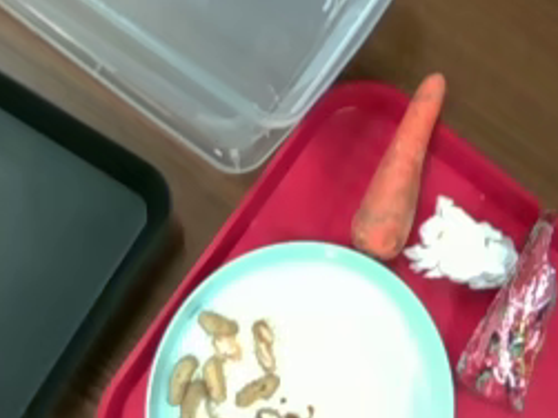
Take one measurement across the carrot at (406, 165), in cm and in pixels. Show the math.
Actual size ≈ 12.8 cm
Endpoints: (369, 254), (443, 81)
Apparent size = √((443 - 369)² + (254 - 81)²) = 188 px
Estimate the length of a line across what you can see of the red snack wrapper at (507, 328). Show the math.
Actual size ≈ 13.1 cm
Endpoints: (485, 397), (545, 211)
Apparent size = √((545 - 485)² + (397 - 211)²) = 195 px
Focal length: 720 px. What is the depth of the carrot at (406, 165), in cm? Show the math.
Distance = focal length · actual size / apparent size = 720 · 12.8 / 188 = 49.0 cm
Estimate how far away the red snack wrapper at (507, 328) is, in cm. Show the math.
Distance = focal length · actual size / apparent size = 720 · 13.1 / 195 = 48.4 cm
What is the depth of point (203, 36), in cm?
48.0
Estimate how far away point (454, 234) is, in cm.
46.5
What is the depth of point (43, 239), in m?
0.412
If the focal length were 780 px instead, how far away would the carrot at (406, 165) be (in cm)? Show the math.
Distance = focal length · actual size / apparent size = 780 · 12.8 / 188 = 53.1 cm
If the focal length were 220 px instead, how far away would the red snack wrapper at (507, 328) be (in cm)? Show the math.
Distance = focal length · actual size / apparent size = 220 · 13.1 / 195 = 14.8 cm
